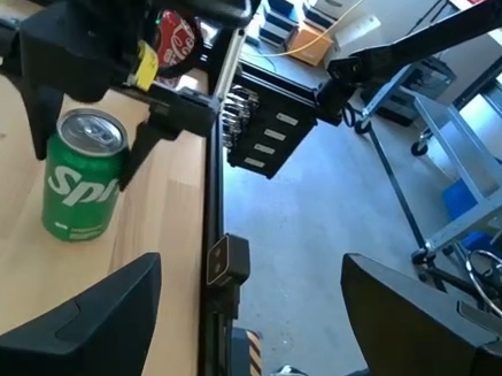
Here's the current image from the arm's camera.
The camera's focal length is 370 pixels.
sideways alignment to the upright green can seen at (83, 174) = 11.4 centimeters to the left
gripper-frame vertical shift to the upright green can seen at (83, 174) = 2.2 centimeters down
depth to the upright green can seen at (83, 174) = 28.9 centimeters
